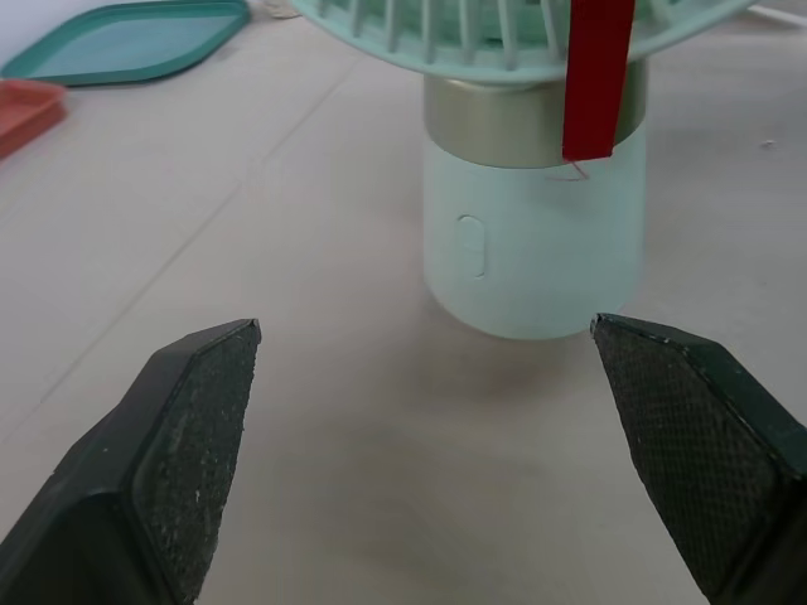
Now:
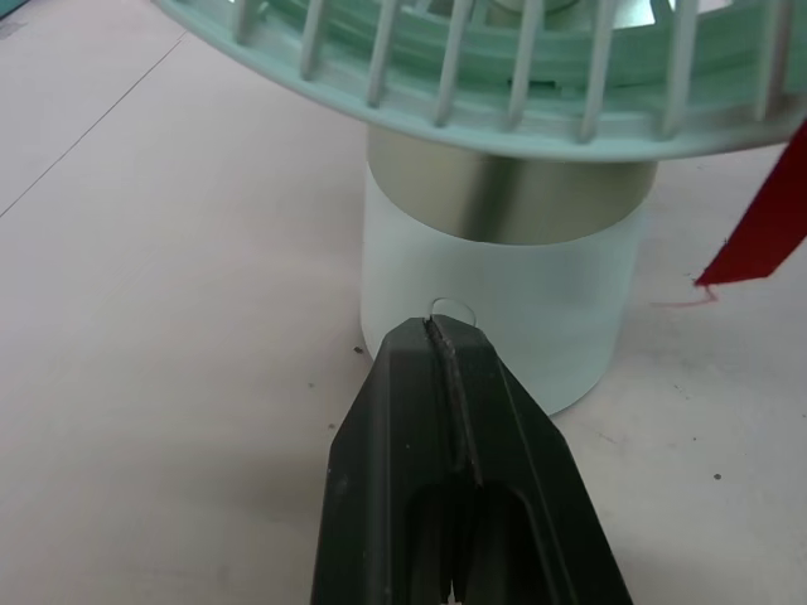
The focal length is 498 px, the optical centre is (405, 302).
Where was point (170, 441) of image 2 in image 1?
[350, 355]
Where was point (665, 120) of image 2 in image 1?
moved
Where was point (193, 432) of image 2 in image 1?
[365, 351]
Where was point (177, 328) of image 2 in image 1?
[353, 284]
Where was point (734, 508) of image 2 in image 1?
hidden
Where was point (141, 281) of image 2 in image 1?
[327, 250]
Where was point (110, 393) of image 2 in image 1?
[309, 322]
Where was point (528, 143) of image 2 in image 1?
moved
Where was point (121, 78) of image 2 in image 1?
[306, 97]
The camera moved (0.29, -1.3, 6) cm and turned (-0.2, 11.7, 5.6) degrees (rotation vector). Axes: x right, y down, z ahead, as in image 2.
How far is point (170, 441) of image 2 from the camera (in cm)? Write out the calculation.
Match in image 1: (350, 355)
Lens distortion: small
With the camera's turn undone = (350, 355) rotated by (0.2, -11.7, -5.6) degrees = (249, 366)
Disparity in x = 249 - 170 = 79 px
Pixels from centre = 249 - 405 = -156 px
Depth = (focal length × move right - pixels from centre × move ahead) / disparity = (498 × 0.29 - (-156) × 6) / 79 = (144.42 - (-936)) / 79 = 1080.42 / 79 = 13.7 cm
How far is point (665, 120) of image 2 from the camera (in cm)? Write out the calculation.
Match in image 1: it moved, so can't triangulate
Depth ≈ 6.4 cm
